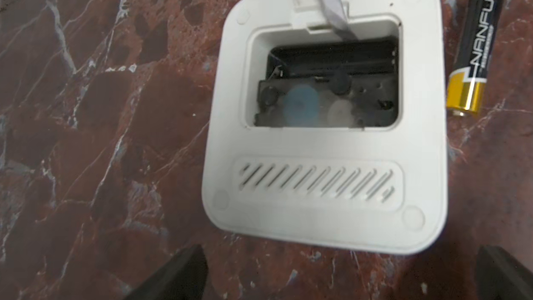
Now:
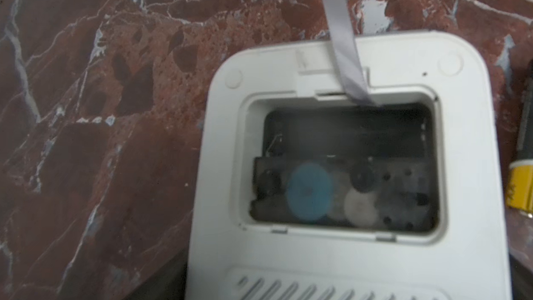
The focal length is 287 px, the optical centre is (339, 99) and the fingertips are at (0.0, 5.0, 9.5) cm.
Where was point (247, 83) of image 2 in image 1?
[253, 19]
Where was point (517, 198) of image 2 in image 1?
[452, 99]
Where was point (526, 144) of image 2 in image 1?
[459, 58]
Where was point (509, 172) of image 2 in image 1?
[449, 80]
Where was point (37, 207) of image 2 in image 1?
[74, 140]
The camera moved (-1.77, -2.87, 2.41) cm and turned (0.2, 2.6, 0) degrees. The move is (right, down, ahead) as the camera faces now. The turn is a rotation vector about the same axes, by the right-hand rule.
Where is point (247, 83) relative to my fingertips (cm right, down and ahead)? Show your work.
Same point in image 1: (253, 19)
Lens distortion: small, but non-square pixels can throw off triangulation
Depth by eye ≈ 8.9 cm
Right of the camera = (x − centre x) × depth / focal length = (247 − 339) × 8.9 / 287 = -2.9 cm
Down from the camera = (y − centre y) × depth / focal length = (83 − 99) × 8.9 / 287 = -0.5 cm
Offset = (right, down, depth) − fingertips = (-2.9, -0.5, 8.9) − (0.0, 5.0, 9.5) = (-2.9, -5.5, -0.6) cm
Is that point where the fingertips would close? no
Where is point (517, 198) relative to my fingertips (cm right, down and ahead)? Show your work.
Same point in image 1: (452, 99)
Lens distortion: small
With the camera's turn undone = (452, 99) rotated by (-0.2, -2.6, 0) degrees = (437, 100)
Disparity in y = 100 − 198 = -98 px
Pixels from centre = 100 − 99 = 1 px
Depth = (focal length × move down − pixels from centre × move ahead) / disparity = (287 × (-2.87) − 1 × 2.41) / (-98) = (-823.69 − 2.41) / (-98) = -826.1 / (-98) = 8.4 cm
Right of the camera ≈ 5.2 cm
Down from the camera ≈ 2.7 cm
Offset = (right, down, depth) − fingertips = (5.2, 2.7, 8.4) − (0.0, 5.0, 9.5) = (5.2, -2.3, -1.1) cm
Is that point where the fingertips would close? no
